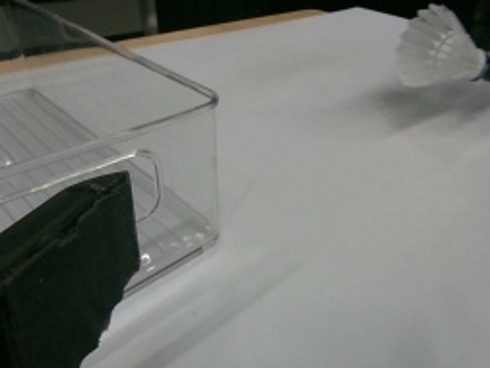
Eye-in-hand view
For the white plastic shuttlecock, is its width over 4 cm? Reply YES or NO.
YES.
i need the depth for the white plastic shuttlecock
33.2 cm.
